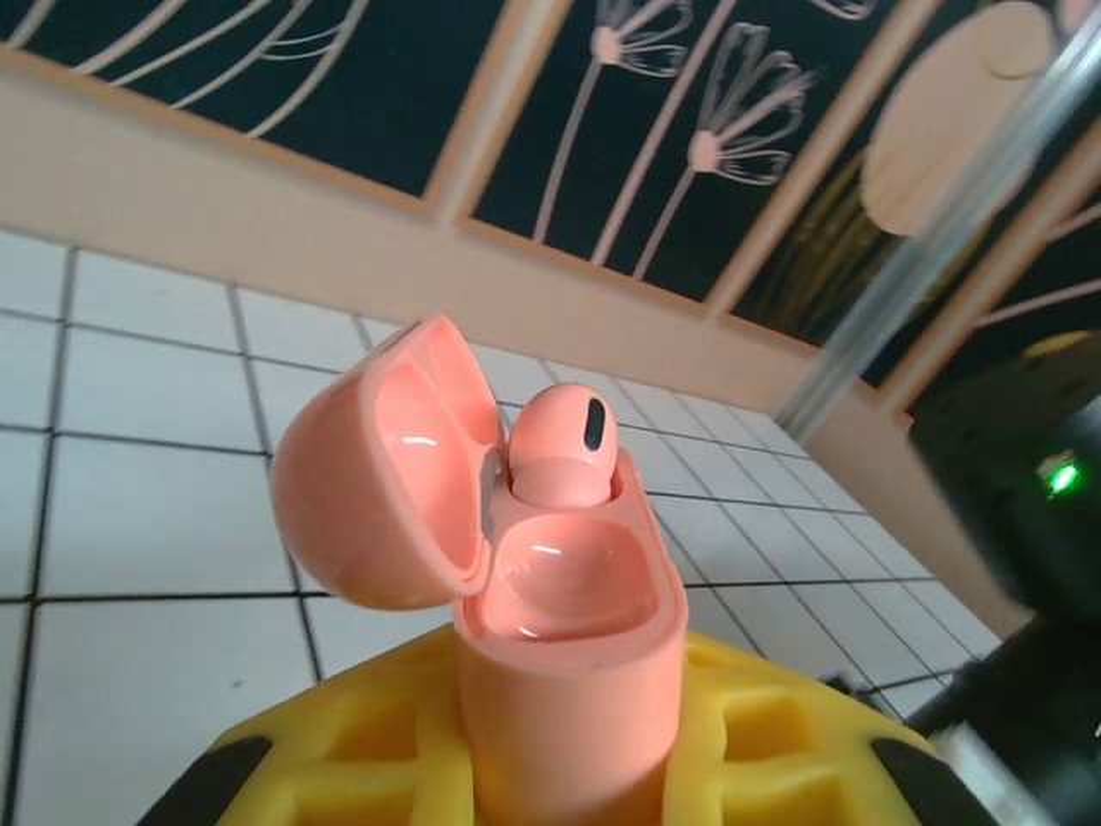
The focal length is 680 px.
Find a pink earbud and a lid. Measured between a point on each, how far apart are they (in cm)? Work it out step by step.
Pink earbud: at (563, 443), depth: about 8.6 cm
Lid: at (387, 465), depth: about 5.3 cm
Offset in the image plane: about 1.4 cm
Depth offset = 8.6 - 5.3 = 3.3 cm
Straight-line distance = sqrt(offset in the image plane^2 + depth offset^2) = sqrt(1.4^2 + 3.3^2) = 3.6 cm
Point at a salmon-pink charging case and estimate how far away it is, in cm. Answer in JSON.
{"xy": [399, 508], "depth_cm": 5.3}
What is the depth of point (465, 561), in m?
0.063
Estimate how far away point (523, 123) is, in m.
0.539
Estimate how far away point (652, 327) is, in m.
0.742
